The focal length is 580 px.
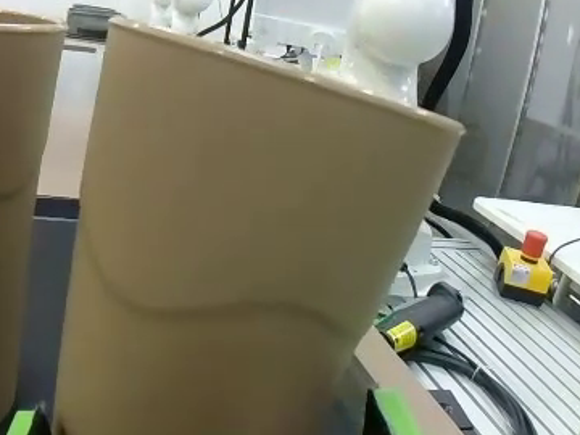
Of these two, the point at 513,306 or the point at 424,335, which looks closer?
the point at 424,335

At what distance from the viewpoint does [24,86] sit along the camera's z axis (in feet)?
0.466

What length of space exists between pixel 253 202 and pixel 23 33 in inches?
3.52

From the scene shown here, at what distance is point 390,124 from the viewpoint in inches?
3.50

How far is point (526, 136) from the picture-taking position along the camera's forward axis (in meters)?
3.043

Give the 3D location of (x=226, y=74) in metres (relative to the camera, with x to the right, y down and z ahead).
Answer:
(-0.009, -0.021, 0.083)

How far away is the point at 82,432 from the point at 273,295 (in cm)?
5.8

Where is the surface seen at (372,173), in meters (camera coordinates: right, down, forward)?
(0.013, -0.007, 0.092)

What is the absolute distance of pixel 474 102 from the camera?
336.4cm

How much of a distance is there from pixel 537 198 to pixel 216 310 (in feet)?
10.411

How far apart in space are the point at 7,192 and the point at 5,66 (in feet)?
0.121

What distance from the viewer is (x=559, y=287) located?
2.760ft

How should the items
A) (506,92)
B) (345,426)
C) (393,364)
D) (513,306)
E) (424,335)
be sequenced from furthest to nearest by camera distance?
(506,92) > (513,306) > (424,335) > (393,364) > (345,426)

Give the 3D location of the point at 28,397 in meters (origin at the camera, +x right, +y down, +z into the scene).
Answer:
(-0.110, 0.078, 0.224)

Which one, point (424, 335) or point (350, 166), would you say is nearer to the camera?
point (350, 166)

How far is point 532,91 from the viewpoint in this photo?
300.4 cm

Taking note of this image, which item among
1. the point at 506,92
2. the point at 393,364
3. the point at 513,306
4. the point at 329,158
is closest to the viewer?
the point at 329,158

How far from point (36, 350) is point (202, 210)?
21.0 centimetres

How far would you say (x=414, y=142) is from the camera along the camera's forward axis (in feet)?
0.306

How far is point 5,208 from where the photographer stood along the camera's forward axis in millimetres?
153

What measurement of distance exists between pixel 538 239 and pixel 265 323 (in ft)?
2.639

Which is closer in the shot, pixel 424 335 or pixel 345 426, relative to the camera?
pixel 345 426

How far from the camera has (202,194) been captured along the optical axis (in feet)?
0.293
